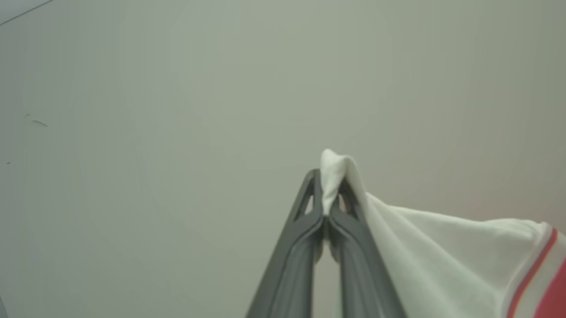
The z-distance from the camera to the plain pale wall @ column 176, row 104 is 428 mm.
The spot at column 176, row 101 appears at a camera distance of 428 mm.
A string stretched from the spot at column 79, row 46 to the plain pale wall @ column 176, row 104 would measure 189 mm.
